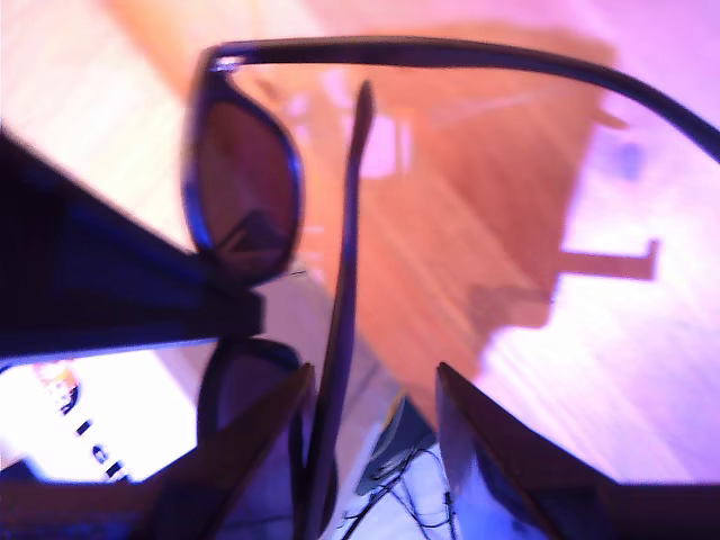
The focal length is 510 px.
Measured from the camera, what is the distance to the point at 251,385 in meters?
0.14

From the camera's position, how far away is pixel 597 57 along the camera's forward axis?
0.722ft

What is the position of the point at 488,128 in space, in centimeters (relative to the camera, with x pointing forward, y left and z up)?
(23.7, -5.6, 6.7)

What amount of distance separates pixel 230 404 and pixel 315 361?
0.470ft

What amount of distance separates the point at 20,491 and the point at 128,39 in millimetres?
293

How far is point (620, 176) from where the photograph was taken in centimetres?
22.4

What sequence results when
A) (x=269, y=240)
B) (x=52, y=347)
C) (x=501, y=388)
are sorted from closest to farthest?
(x=52, y=347)
(x=269, y=240)
(x=501, y=388)

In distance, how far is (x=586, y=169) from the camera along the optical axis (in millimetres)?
228

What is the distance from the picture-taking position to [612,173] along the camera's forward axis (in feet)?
0.74

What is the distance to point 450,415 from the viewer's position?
11.2cm

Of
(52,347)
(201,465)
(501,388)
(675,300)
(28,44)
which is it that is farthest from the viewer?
(28,44)

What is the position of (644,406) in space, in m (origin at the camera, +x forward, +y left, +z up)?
(0.237, -0.128, -0.062)

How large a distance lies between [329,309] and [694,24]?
0.684 feet

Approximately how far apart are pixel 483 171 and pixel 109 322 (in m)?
0.18

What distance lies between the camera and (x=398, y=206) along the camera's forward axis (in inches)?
10.06

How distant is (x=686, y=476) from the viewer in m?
0.24

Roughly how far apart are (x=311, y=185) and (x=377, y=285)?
0.207ft

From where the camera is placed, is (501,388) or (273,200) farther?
(501,388)

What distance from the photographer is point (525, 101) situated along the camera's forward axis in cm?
23.1

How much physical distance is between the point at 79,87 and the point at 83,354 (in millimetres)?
250

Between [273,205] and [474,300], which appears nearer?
[273,205]

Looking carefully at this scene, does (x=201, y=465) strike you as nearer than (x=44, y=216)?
Yes

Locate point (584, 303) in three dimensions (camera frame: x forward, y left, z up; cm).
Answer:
(23.7, -10.1, -1.4)
